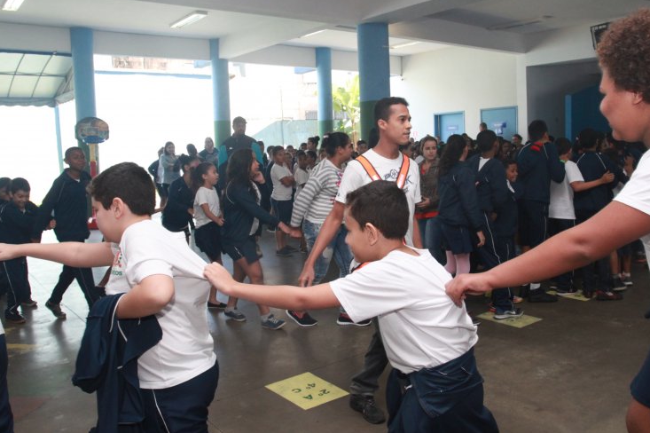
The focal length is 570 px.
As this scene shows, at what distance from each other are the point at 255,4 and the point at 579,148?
17.1 feet

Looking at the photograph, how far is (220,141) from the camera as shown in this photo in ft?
50.0

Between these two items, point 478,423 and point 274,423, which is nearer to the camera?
point 478,423

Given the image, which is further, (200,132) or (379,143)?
(200,132)

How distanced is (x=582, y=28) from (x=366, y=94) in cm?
710

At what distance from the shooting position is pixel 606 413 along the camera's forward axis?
11.3ft

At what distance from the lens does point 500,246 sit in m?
5.81

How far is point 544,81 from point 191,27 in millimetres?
9581

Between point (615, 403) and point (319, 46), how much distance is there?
14923 mm

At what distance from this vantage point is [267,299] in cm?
184

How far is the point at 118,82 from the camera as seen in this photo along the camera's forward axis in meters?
18.6

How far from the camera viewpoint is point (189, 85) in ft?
62.3

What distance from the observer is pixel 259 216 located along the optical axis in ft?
17.6

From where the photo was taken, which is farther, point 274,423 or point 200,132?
point 200,132

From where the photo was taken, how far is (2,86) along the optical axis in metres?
15.8

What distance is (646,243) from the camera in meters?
1.66

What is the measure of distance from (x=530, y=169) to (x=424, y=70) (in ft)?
50.1

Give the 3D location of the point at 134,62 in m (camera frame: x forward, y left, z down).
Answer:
(19.07, 6.23, -5.07)

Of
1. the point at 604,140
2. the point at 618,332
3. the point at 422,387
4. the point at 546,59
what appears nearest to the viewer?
the point at 422,387

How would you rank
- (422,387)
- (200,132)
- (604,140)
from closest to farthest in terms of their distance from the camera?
(422,387) < (604,140) < (200,132)

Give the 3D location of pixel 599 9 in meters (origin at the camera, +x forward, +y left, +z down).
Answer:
(12.22, -6.07, -4.57)

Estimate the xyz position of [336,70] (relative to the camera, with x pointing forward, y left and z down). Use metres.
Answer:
(18.60, -0.40, -4.77)

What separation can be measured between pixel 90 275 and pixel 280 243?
4.84 m
